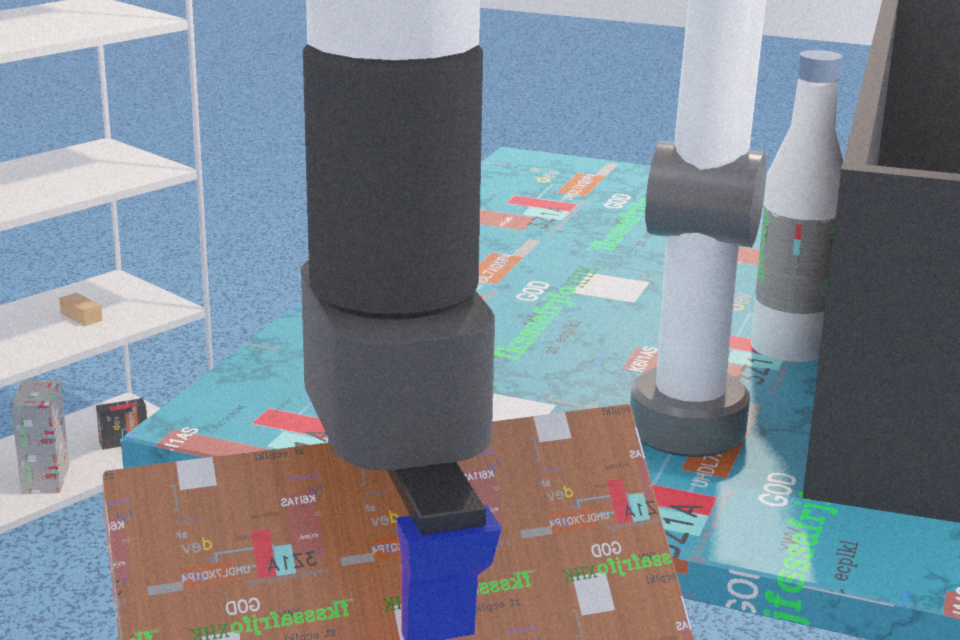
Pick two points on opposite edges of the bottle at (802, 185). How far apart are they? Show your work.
True size ≈ 23.5 cm
Edges: (781, 359), (819, 50)
Size in the image = √((819 - 781)² + (359 - 50)²) = 311 px
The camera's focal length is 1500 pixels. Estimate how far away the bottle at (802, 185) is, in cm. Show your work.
Depth = focal length · true size / size in the image = 1500 · 23.5 / 311 = 113.3 cm
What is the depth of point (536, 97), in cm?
473.8
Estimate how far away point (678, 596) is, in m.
0.480
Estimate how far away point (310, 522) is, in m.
0.464
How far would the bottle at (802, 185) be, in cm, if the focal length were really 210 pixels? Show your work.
Depth = focal length · true size / size in the image = 210 · 23.5 / 311 = 15.9 cm
